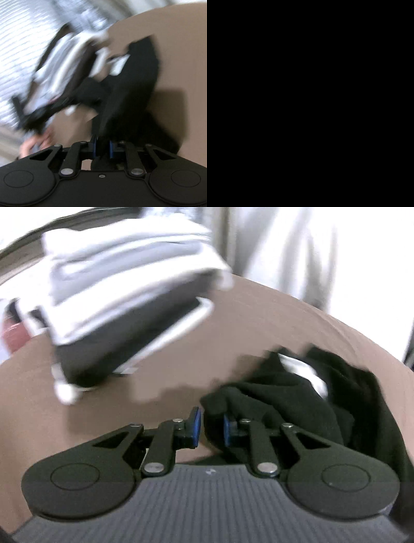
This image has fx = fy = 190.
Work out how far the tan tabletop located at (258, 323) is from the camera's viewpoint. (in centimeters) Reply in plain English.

I'd say 45.4 cm.

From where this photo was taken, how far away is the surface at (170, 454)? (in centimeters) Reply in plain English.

It's 7.4 cm away.

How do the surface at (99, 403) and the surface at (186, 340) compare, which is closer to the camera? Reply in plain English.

The surface at (99, 403) is nearer the lens.

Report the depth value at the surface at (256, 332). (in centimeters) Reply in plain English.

The depth is 42.9 cm.

